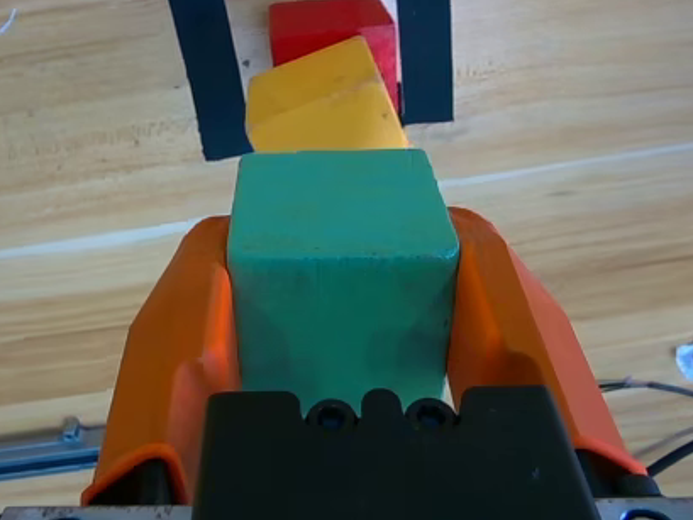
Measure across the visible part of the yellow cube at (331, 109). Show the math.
Actual size ~ 3.8 cm
Edges: (252, 140), (385, 90)
Apparent size = sqrt((385 - 252)**2 + (140 - 90)**2) = 142 px
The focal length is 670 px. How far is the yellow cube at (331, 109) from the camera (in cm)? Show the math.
Depth = focal length * actual size / apparent size = 670 * 3.8 / 142 = 17.9 cm
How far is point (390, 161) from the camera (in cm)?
13.9
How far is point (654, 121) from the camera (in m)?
0.274
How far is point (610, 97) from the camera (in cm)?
26.8
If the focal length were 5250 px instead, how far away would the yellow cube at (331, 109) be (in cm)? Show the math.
Depth = focal length * actual size / apparent size = 5250 * 3.8 / 142 = 140.5 cm
